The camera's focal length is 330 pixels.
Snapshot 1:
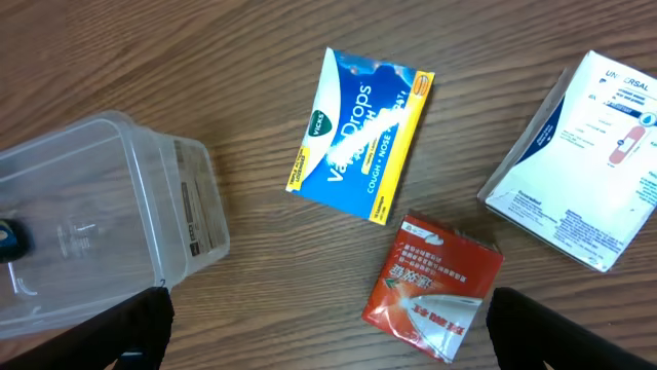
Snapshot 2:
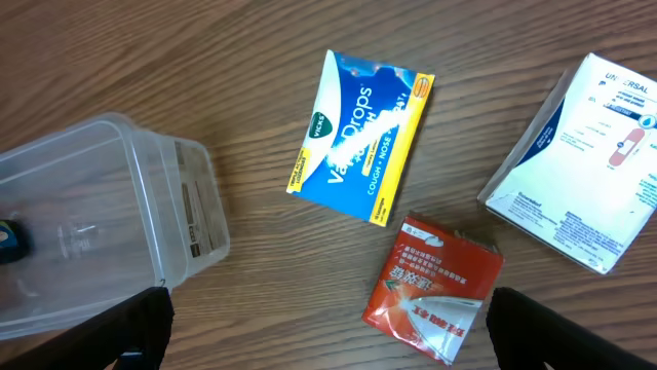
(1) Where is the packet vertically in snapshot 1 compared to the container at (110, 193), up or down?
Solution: down
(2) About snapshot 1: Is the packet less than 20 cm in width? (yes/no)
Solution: yes
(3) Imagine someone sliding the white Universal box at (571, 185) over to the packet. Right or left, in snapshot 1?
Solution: left
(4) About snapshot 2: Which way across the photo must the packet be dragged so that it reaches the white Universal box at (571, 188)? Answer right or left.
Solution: right
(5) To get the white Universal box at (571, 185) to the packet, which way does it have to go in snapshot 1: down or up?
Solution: down
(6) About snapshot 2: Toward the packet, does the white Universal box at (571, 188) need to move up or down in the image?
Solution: down
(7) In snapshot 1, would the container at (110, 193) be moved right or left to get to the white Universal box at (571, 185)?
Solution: right
